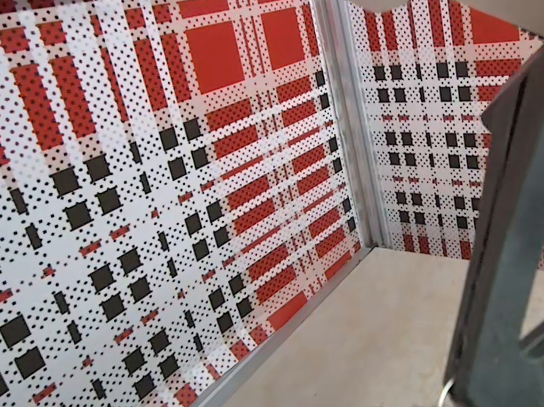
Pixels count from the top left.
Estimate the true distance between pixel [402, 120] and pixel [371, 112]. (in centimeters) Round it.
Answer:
6 cm
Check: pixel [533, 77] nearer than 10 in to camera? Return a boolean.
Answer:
true
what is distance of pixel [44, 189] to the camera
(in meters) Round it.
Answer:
0.55 m
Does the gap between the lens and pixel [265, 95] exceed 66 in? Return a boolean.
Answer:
false
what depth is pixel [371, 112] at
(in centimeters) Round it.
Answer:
79 cm
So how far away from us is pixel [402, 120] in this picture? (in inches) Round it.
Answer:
30 in
